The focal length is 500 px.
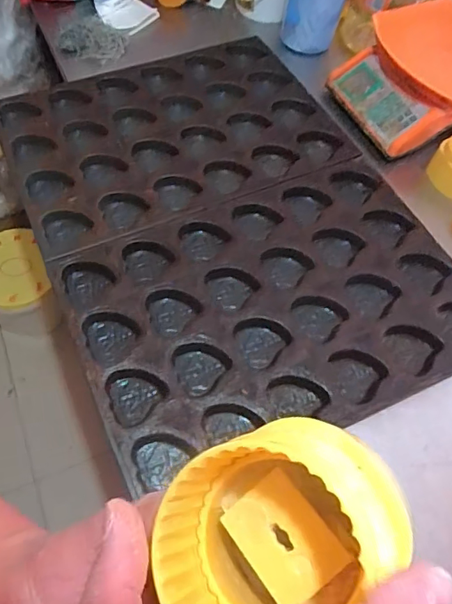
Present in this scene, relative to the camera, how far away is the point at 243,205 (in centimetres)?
85.5

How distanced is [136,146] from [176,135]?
8.1 cm

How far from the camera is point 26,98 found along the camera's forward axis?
935 millimetres

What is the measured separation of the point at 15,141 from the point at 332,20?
0.70m

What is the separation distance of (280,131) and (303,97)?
112 mm

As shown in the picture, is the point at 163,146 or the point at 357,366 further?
the point at 163,146

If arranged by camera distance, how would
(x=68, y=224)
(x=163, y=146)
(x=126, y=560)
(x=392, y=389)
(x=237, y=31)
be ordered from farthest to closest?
(x=237, y=31), (x=163, y=146), (x=68, y=224), (x=392, y=389), (x=126, y=560)

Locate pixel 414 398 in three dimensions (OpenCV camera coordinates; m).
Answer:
(0.265, 0.135, 0.741)

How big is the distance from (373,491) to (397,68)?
952 millimetres

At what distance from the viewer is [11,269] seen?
141.8 cm

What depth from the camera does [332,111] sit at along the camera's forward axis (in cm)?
102.9

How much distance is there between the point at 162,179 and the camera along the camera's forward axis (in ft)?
2.85

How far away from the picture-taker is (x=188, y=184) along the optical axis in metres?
0.88

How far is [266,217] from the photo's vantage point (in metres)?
0.85

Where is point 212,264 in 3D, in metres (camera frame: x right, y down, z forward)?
(-0.025, -0.063, 0.797)

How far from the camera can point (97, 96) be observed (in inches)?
37.75

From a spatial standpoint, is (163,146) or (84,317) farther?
(163,146)

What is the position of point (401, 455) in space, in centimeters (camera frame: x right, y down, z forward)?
(23.3, 20.5, 70.2)

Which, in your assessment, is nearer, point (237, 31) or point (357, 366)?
point (357, 366)

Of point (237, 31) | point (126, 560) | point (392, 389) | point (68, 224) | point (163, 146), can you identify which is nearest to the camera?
point (126, 560)

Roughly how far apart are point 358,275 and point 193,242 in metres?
0.27

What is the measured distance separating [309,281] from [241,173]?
9.64 inches

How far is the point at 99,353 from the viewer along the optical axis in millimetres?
708
